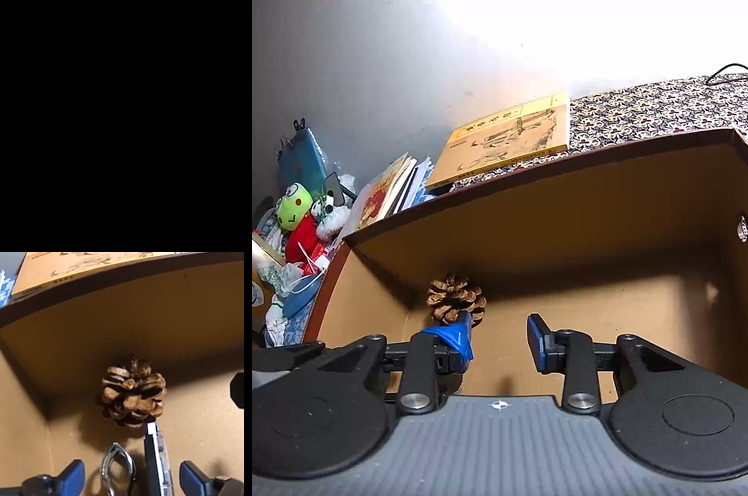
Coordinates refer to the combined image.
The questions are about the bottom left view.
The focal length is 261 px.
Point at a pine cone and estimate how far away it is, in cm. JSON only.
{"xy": [134, 394], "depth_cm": 18.2}
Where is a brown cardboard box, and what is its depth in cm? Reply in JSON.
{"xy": [194, 310], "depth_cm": 17.0}
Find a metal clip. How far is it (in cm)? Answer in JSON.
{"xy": [118, 485], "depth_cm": 18.6}
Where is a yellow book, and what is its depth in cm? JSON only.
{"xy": [97, 254], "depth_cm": 34.8}
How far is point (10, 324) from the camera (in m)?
0.144
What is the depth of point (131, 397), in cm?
18.0
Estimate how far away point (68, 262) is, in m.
0.350
